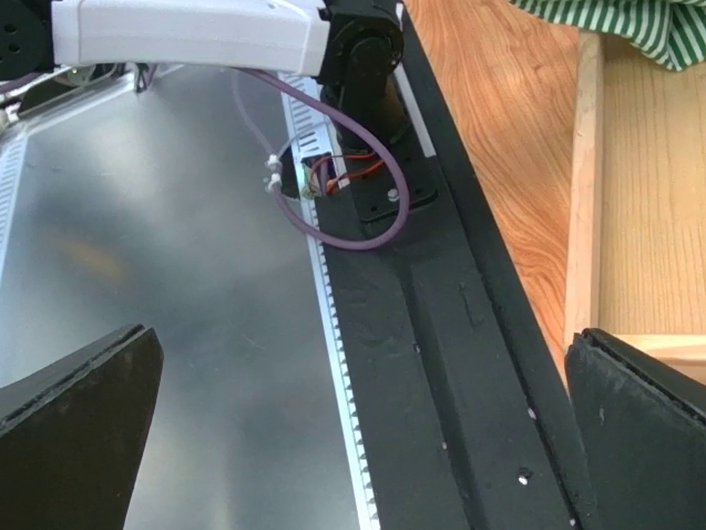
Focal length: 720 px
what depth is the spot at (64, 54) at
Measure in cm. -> 47.4 cm.
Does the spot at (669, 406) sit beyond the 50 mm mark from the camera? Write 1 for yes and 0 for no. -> 1
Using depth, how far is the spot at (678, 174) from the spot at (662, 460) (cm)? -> 48.0 cm.
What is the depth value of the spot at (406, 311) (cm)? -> 54.7 cm.
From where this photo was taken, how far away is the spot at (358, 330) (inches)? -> 21.7 in.
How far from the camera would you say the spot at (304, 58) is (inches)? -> 21.2 in.
